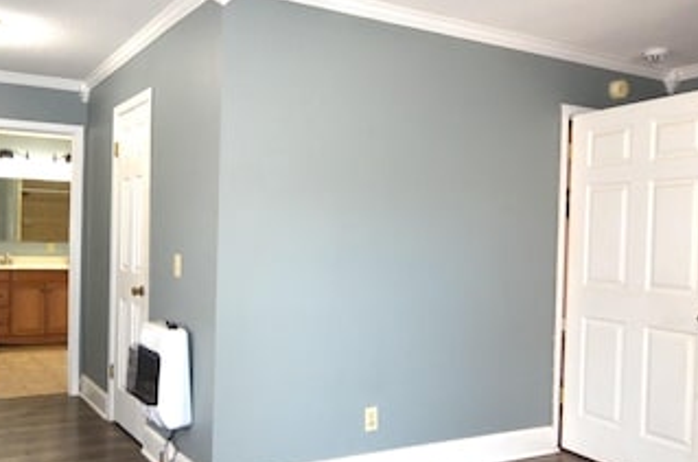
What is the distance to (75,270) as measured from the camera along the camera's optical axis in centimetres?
452

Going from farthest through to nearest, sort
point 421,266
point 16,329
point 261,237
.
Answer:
1. point 16,329
2. point 421,266
3. point 261,237

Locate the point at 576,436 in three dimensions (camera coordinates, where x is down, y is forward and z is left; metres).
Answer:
(1.24, 4.04, -1.31)

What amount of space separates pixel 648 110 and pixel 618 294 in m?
1.03

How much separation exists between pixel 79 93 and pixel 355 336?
299 centimetres

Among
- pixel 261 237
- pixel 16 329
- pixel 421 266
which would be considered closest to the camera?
pixel 261 237

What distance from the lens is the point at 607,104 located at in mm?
4393

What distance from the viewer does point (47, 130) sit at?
4.40m

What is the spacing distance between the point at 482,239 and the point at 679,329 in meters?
1.04

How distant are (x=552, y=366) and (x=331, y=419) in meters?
1.62

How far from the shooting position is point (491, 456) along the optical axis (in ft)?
12.3

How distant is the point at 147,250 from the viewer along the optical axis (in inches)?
136

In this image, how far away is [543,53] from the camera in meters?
4.01

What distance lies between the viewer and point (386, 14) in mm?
3290

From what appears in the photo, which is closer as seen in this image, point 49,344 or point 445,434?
point 445,434

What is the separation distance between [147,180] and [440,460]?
2.28 m

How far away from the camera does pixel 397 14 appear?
333 cm

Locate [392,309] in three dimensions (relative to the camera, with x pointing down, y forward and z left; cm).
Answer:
(42, 334, -20)

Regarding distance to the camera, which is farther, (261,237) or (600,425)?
(600,425)

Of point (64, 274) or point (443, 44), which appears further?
point (64, 274)

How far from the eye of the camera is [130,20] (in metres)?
3.26

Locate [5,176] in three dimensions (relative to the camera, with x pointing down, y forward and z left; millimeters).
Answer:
(-625, 6323, 3886)

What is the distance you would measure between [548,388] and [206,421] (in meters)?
2.23
